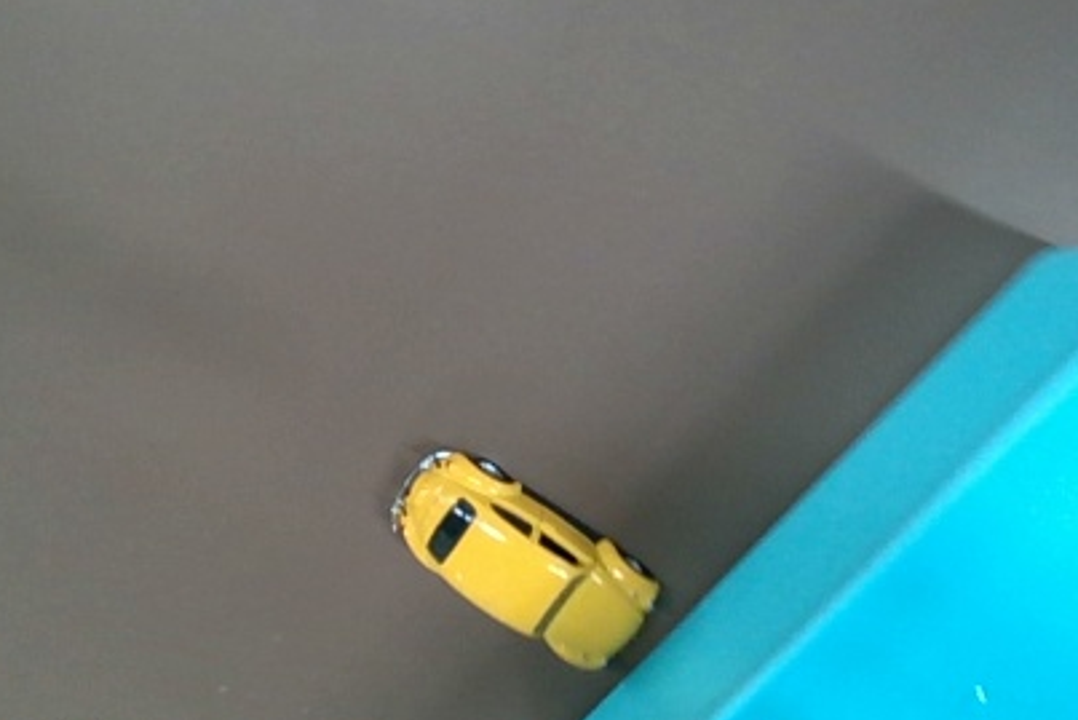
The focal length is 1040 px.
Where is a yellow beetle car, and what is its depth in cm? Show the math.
Location: (528, 563)
Opposite edges: (404, 482), (635, 632)
Span in the image = √((635 − 404)² + (632 − 482)²) = 275 px
Physical span ≈ 10.9 cm
Depth = focal length × physical span ÷ span in the image = 1040 × 10.9 ÷ 275 = 41.2 cm
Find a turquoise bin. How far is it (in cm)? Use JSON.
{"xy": [1028, 649], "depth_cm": 41.4}
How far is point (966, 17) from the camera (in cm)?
36.4
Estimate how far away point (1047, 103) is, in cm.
36.8
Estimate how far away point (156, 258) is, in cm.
41.0
